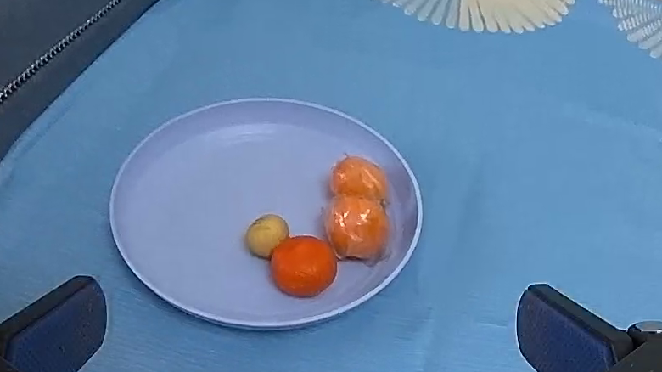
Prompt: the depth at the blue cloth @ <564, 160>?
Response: 47.1 centimeters

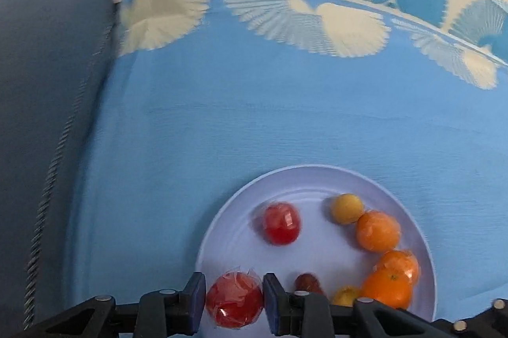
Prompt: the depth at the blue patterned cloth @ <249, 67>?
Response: 32.6 centimeters

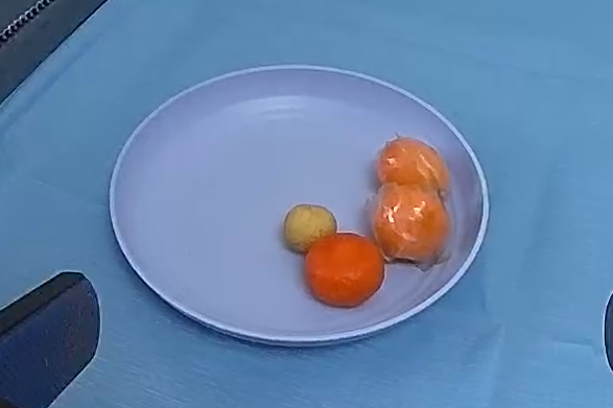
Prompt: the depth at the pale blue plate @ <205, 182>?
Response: 43.2 centimeters

